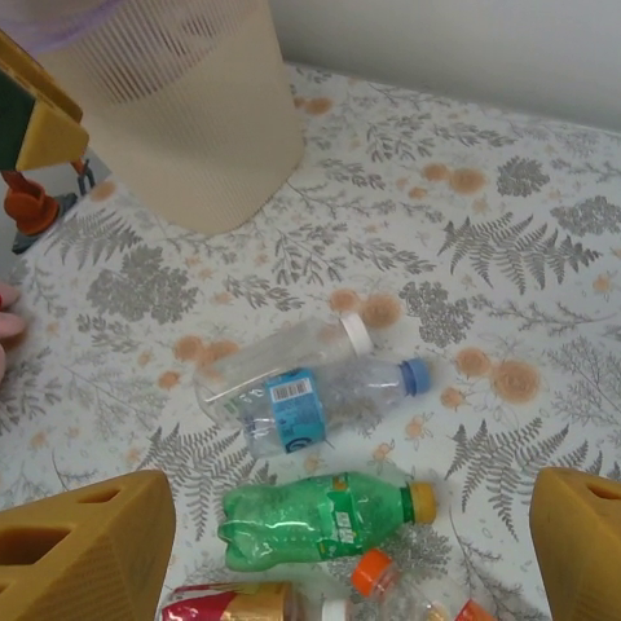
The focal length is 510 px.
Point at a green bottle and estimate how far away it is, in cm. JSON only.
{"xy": [331, 516], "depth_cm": 36.4}
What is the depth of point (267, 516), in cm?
37.2
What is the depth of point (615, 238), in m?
0.501
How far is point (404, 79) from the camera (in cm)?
75.3
